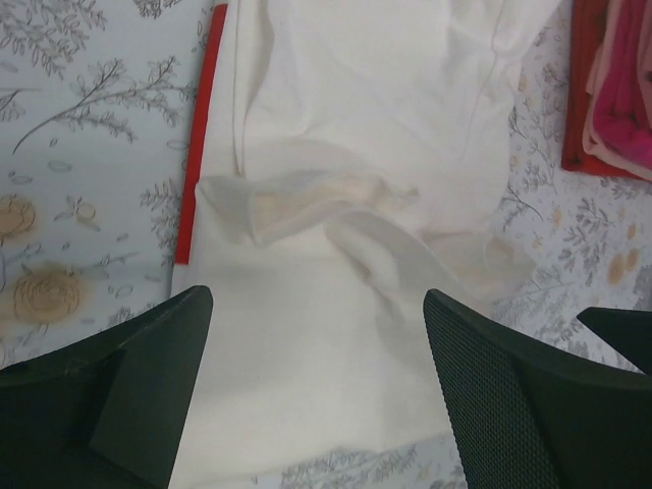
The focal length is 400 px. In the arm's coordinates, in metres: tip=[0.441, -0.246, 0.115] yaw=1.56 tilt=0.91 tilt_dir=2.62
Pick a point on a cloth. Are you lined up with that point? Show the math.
Cloth: at (581, 63)
Where the gripper would land if it went straight down: (241, 268)
Offset right in the picture: about 0.334 m
Offset up in the picture: about 0.164 m
Picture right, in the arm's axes = (cos(yaw), sin(yaw)) = (cos(1.56), sin(1.56)) = (0.011, 1.000)
Picture up, in the arm's axes = (-sin(yaw), cos(yaw)) = (-1.000, 0.011)
Move = offset right * picture right + offset up * picture up = 0.334 * (0.011, 1.000) + 0.164 * (-1.000, 0.011) = (-0.160, 0.336) m
Target = tip + move = (0.441, -0.246) + (-0.160, 0.336) = (0.281, 0.090) m
Length of the move = sqrt((-0.160)^2 + 0.336^2) = 0.372 m
Lined up (within 0.02 m)? 0.372 >= 0.02, so no
